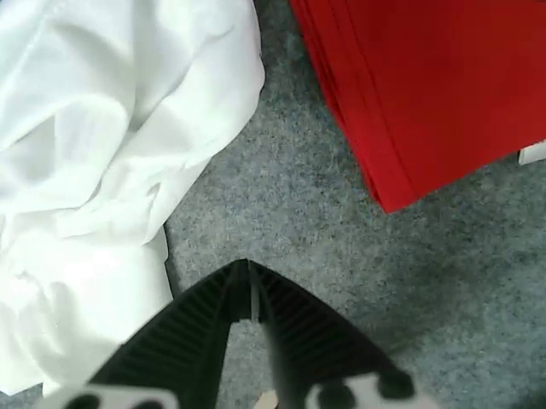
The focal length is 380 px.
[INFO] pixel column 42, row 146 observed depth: 14.6 cm
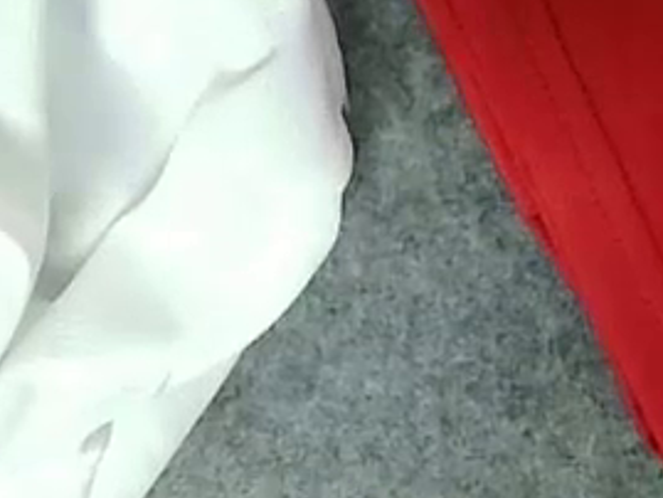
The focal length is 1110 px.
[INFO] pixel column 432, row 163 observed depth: 21.8 cm
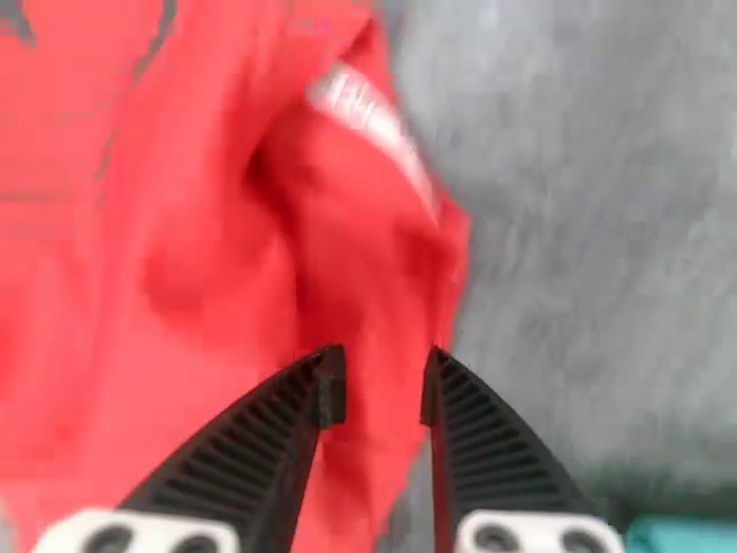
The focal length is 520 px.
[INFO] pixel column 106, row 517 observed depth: 7.2 cm
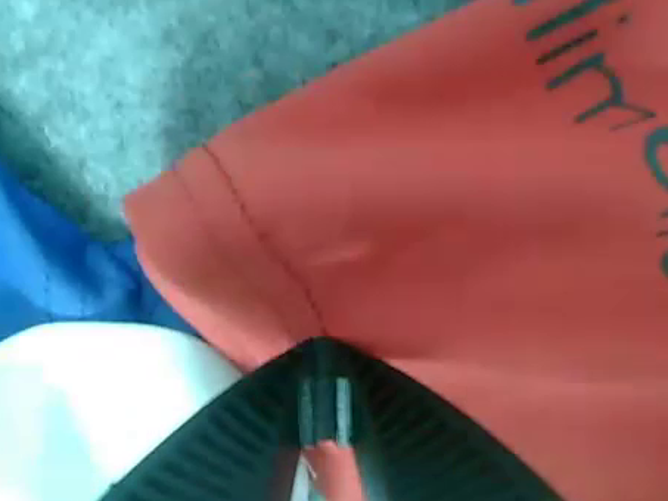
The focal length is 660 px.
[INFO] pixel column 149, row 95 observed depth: 12.7 cm
